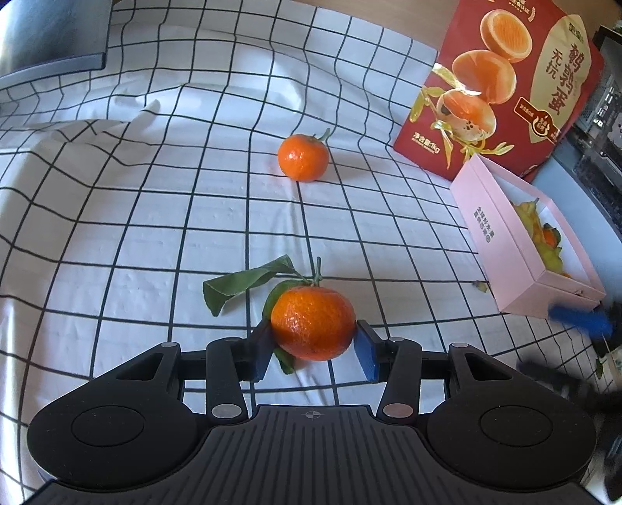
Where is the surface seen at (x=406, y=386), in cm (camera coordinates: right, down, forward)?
(2.6, 3.6, 7.1)

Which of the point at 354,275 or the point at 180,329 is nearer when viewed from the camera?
the point at 180,329

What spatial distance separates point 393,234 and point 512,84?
270mm

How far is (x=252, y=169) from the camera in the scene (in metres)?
0.267

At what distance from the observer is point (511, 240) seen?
0.784ft

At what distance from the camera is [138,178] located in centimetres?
21.8

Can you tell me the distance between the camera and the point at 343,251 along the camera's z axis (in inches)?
9.12

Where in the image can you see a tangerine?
[313, 328]

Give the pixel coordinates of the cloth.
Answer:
(156, 218)

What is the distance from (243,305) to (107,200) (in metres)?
0.147

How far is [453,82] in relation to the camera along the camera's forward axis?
0.948 feet

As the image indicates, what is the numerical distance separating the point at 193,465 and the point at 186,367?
4.8cm

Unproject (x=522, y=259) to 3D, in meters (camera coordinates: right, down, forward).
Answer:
(0.198, 0.002, 0.221)

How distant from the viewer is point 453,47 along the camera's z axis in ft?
0.846

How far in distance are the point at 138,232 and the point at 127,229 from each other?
0.010 meters

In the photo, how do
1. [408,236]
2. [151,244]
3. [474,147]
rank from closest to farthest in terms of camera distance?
[151,244] → [408,236] → [474,147]

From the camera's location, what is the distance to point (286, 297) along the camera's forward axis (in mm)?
136

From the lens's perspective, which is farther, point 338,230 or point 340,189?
point 340,189

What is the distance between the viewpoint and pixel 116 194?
200 millimetres
